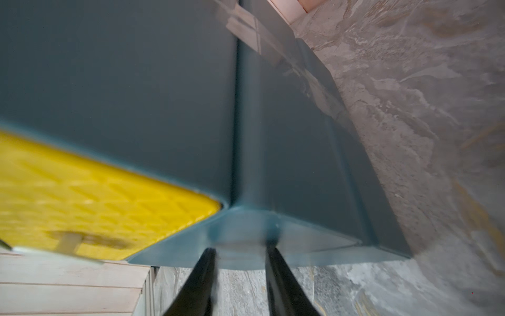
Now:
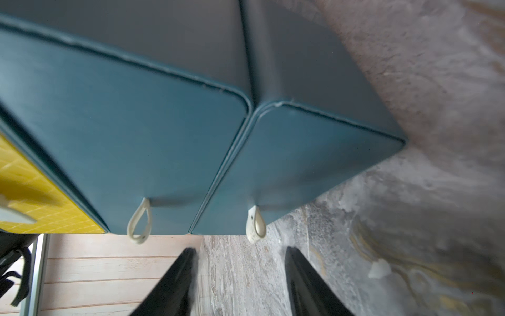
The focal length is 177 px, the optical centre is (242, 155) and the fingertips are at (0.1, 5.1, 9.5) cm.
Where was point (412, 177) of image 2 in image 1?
[408, 277]
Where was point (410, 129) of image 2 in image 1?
[410, 243]
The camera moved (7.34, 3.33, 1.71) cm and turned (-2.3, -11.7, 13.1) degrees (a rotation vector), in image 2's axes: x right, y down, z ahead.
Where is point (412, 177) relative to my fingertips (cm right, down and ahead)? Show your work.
In image 1: (408, 277)
Lens distortion: small
Corrected for the turn = (408, 277) rotated by (2.3, 11.7, -13.1) degrees = (519, 244)
Disparity in x = 519 − 412 = 107 px
Pixels from centre = 519 − 242 = 277 px
Depth = (focal length × move right − pixels from centre × move ahead) ÷ disparity = (177 × 7.34 − 277 × 1.71) ÷ 107 = (1299.18 − 473.67) ÷ 107 = 825.51 ÷ 107 = 7.7 cm
Right of the camera = (x − centre x) × depth ÷ focal length = (412 − 242) × 7.7 ÷ 177 = 7.4 cm
Down from the camera = (y − centre y) × depth ÷ focal length = (177 − 155) × 7.7 ÷ 177 = 1.0 cm
Offset = (right, down, depth) − fingertips = (7.4, 1.0, 7.7) − (0.1, 5.1, 9.5) = (7.3, -4.1, -1.8) cm
If I closed now, would that point be between the fingertips? no
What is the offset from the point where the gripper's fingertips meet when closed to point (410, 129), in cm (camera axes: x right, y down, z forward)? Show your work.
In image 1: (410, 243)
Lens distortion: small
Corrected for the turn = (410, 243) rotated by (2.3, 11.7, -13.1) degrees = (514, 202)
Disparity in x = 514 − 410 = 104 px
Pixels from centre = 514 − 242 = 272 px
Depth = (focal length × move right − pixels from centre × move ahead) ÷ disparity = (177 × 7.34 − 272 × 1.71) ÷ 104 = (1299.18 − 465.12) ÷ 104 = 834.06 ÷ 104 = 8.0 cm
Right of the camera = (x − centre x) × depth ÷ focal length = (410 − 242) × 8.0 ÷ 177 = 7.6 cm
Down from the camera = (y − centre y) × depth ÷ focal length = (129 − 155) × 8.0 ÷ 177 = -1.2 cm
Offset = (right, down, depth) − fingertips = (7.6, -1.2, 8.0) − (0.1, 5.1, 9.5) = (7.5, -6.3, -1.5) cm
If I closed now, would that point be between the fingertips? no
